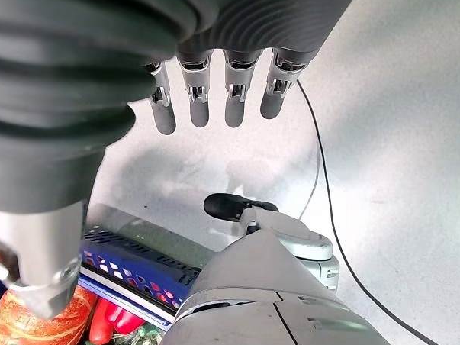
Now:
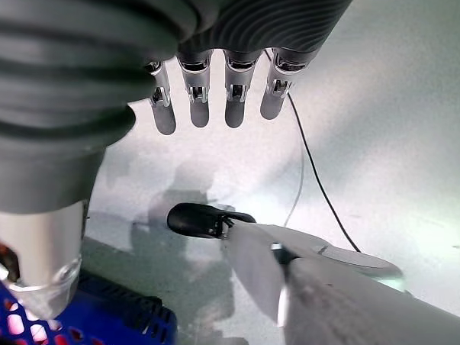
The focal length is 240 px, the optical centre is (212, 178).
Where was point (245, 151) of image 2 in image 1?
[268, 147]
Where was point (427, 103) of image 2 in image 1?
[457, 86]
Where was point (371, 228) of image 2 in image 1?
[395, 213]
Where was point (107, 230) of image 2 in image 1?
[160, 216]
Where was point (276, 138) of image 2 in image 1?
[297, 133]
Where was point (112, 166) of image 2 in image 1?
[161, 166]
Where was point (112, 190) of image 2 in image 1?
[162, 184]
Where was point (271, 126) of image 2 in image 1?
[292, 122]
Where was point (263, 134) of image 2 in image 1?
[284, 131]
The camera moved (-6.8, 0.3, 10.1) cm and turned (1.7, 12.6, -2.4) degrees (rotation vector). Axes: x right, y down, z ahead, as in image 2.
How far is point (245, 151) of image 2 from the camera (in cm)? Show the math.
Same point in image 1: (268, 147)
Lens distortion: small
Without the rotation = (268, 147) rotated by (-1.7, -12.6, 2.4) degrees = (215, 156)
Shift in x = 215 - 245 = -30 px
Pixels from centre = 215 - 212 = 3 px
Depth = (focal length * move right - pixels from centre * move ahead) / shift = (240 * (-6.8) - 3 * 10.1) / (-30) = (-1632 - 30.3) / (-30) = -1662.3 / (-30) = 55.4 cm
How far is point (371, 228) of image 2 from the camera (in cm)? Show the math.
Same point in image 1: (395, 213)
Lens distortion: small
Without the rotation = (395, 213) rotated by (-1.7, -12.6, 2.4) degrees = (322, 221)
Shift in x = 322 - 371 = -49 px
Pixels from centre = 322 - 212 = 110 px
Depth = (focal length * move right - pixels from centre * move ahead) / shift = (240 * (-6.8) - 110 * 10.1) / (-49) = (-1632 - 1111) / (-49) = -2743 / (-49) = 56.0 cm
